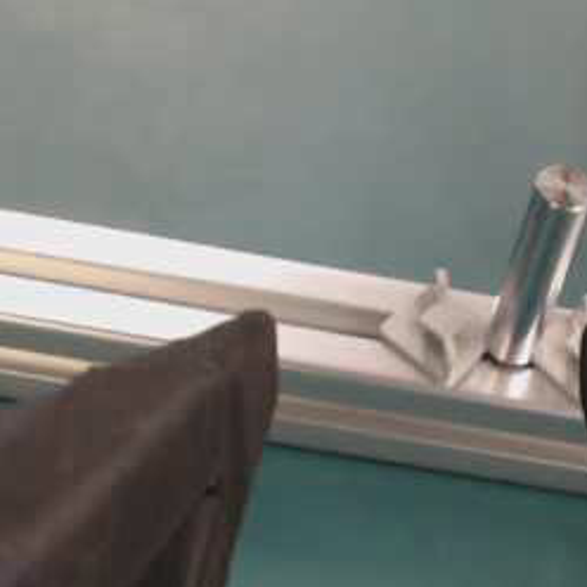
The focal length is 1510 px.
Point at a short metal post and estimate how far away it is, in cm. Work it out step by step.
Position in the image: (564, 195)
Opposite edges: (513, 256), (566, 276)
Span in the image = sqrt((566 - 513)**2 + (276 - 256)**2) = 57 px
True span ~ 1.2 cm
Distance from the camera = focal length * true span / span in the image = 1510 * 1.2 / 57 = 31.8 cm
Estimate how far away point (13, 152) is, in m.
0.386
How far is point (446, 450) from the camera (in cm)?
33.6
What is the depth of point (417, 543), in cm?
33.1
